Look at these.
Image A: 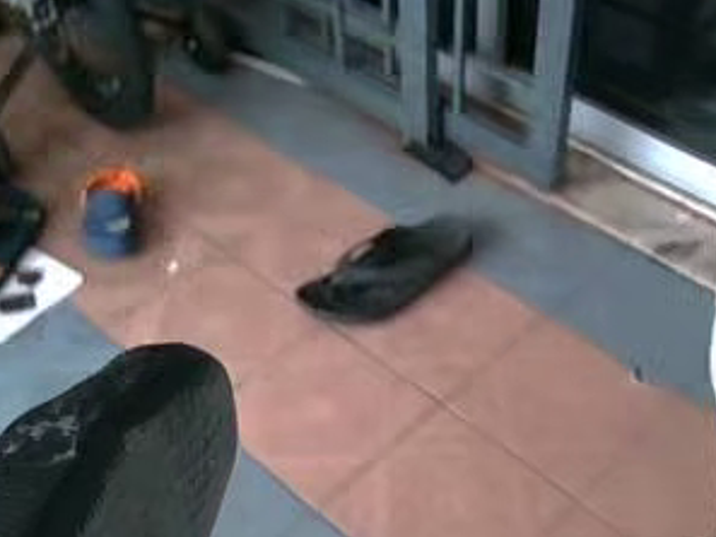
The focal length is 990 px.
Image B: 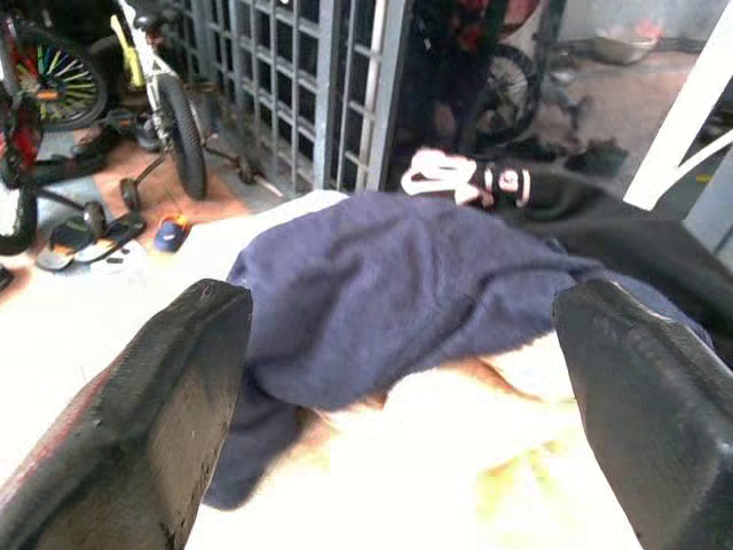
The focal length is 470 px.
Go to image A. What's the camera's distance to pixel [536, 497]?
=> 0.992 m
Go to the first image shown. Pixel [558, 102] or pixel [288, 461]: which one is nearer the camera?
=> pixel [288, 461]
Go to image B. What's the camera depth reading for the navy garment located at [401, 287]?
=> 0.159 m
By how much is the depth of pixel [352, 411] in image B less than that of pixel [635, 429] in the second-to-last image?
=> 0.866 m
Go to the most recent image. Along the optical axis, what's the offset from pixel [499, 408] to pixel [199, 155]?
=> 1.142 m
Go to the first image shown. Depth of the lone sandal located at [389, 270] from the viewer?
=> 1.190 m
